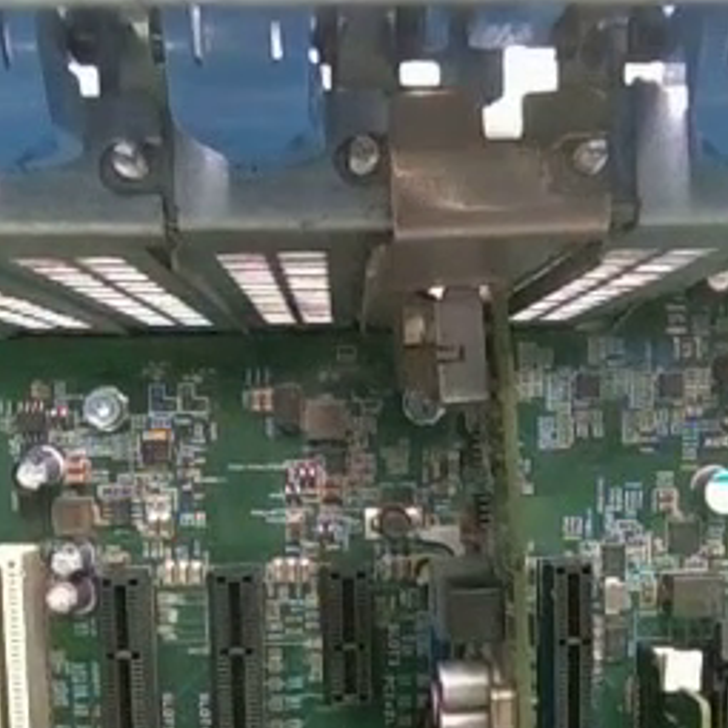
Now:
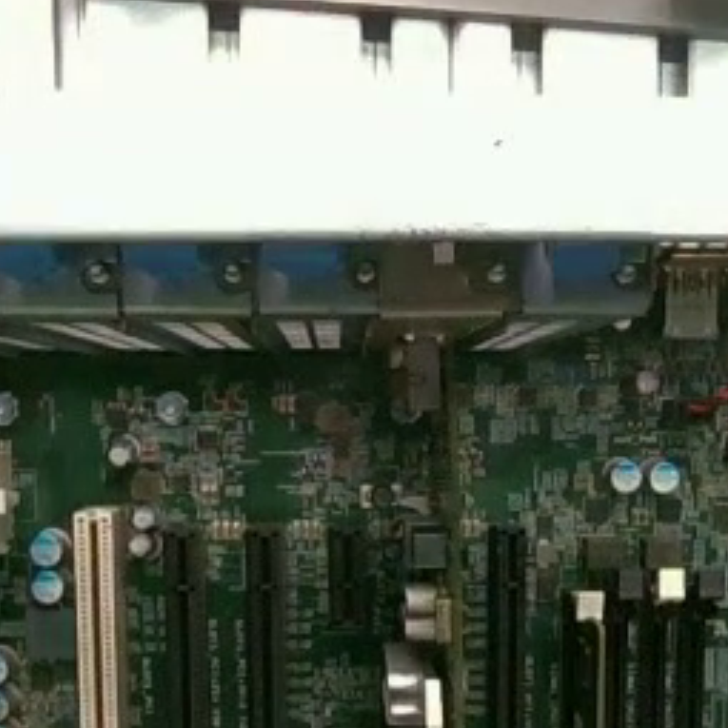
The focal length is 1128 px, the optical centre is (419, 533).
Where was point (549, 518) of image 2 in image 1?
[620, 549]
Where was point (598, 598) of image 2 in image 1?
[694, 659]
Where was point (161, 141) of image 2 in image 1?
out of view
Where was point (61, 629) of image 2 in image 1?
out of view
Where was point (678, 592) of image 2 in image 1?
out of view
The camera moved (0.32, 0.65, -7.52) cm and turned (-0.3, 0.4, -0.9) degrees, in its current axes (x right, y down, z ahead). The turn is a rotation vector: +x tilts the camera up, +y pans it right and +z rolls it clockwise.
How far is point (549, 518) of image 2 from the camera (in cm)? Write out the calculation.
In image 1: (620, 549)
Lens distortion: small
With the camera's turn undone = (620, 549) rotated by (0.3, -0.4, 0.9) degrees = (612, 546)
Shift in x = 612 - 549 = 63 px
Pixels from centre = 612 - 419 = 193 px
Depth = (focal length * move right - pixels from centre * move ahead) / shift = (1128 * 0.32 - 193 * (-7.52)) / 63 = (360.96 - (-1451.36)) / 63 = 1812.32 / 63 = 28.8 cm
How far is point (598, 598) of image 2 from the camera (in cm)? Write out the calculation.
In image 1: (694, 659)
Lens distortion: small
With the camera's turn undone = (694, 659) rotated by (0.3, -0.4, 0.9) degrees = (684, 657)
Shift in x = 684 - 598 = 86 px
Pixels from centre = 684 - 419 = 265 px
Depth = (focal length * move right - pixels from centre * move ahead) / shift = (1128 * 0.32 - 265 * (-7.52)) / 86 = (360.96 - (-1992.8)) / 86 = 2353.76 / 86 = 27.4 cm
